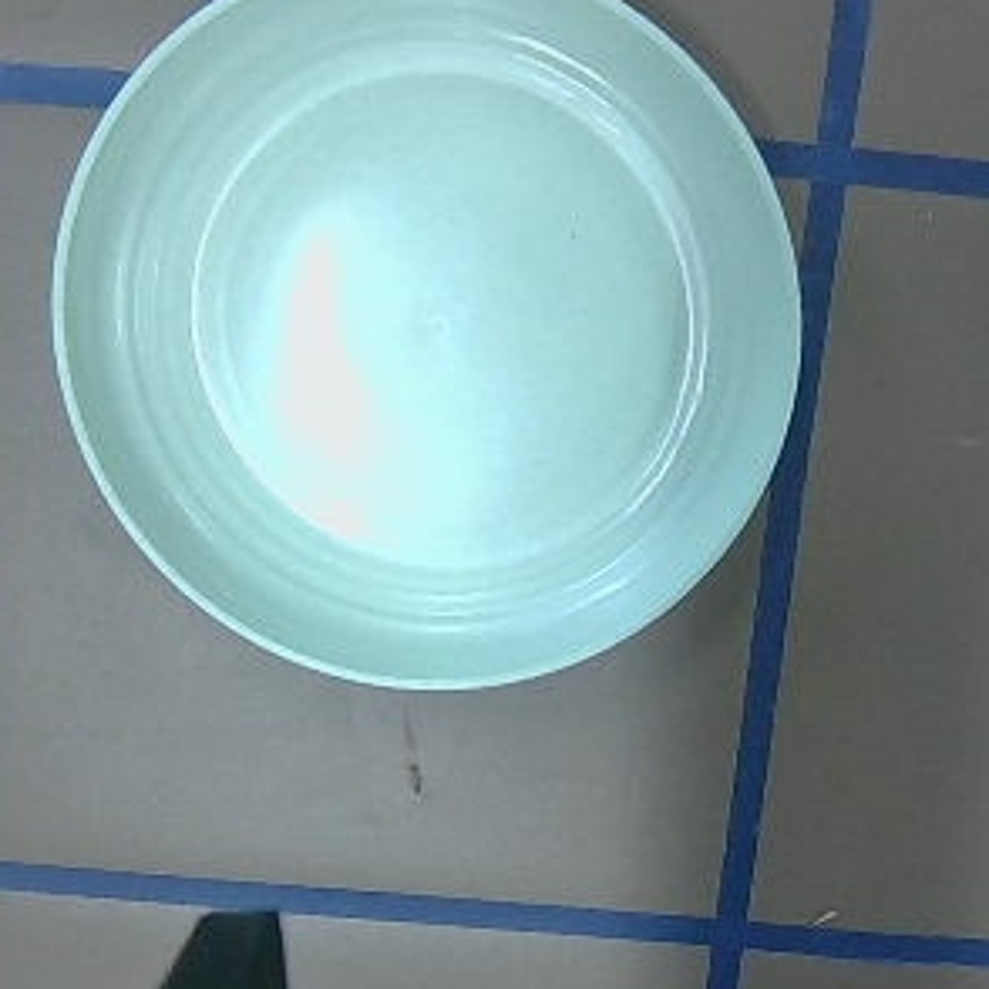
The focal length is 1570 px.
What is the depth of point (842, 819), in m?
0.487
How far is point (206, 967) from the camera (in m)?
0.130
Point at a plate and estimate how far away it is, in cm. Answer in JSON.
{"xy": [432, 311], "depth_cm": 43.6}
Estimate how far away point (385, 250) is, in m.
0.431
